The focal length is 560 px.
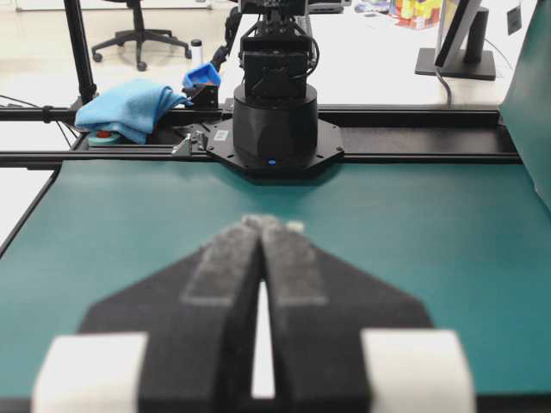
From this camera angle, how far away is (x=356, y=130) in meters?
0.90

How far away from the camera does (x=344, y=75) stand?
1.21 meters

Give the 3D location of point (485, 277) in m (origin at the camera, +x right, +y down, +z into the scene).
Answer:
(0.227, 0.067, 0.597)

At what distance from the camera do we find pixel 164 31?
12.033ft

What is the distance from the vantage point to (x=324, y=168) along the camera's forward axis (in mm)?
772

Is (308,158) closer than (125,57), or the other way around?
(308,158)

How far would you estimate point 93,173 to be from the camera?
0.77m

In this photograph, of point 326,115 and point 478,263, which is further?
point 326,115

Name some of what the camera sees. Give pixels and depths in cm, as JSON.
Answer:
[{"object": "blue cloth", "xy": [129, 108], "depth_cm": 83.4}, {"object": "arm bases", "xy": [275, 129], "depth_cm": 71.4}]

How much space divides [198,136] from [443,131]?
0.39 metres

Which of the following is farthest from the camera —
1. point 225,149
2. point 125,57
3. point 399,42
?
point 125,57

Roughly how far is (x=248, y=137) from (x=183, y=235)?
0.548 ft

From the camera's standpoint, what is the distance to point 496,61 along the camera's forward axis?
51.68 inches

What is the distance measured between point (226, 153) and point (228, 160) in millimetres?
20

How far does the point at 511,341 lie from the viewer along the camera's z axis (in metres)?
0.52

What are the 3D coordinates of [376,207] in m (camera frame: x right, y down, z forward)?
(0.132, -0.009, 0.708)

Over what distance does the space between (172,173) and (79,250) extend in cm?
19.9

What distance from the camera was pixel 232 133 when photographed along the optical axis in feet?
2.67
